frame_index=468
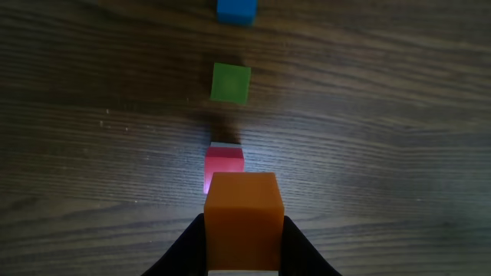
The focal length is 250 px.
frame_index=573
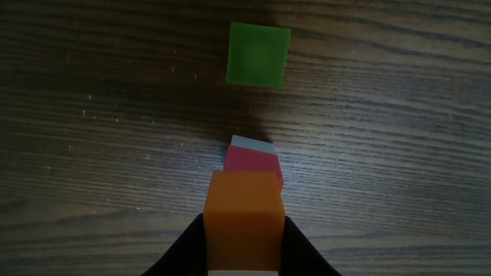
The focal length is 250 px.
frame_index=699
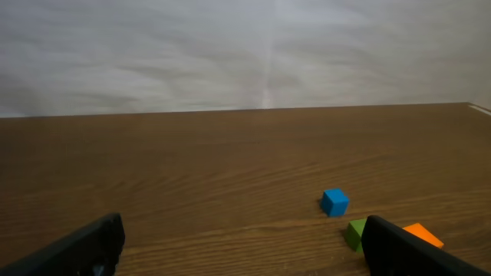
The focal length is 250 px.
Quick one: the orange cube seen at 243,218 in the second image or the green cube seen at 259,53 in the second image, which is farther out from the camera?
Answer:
The green cube, by depth.
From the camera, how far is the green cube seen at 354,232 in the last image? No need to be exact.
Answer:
It's about 12 in away.
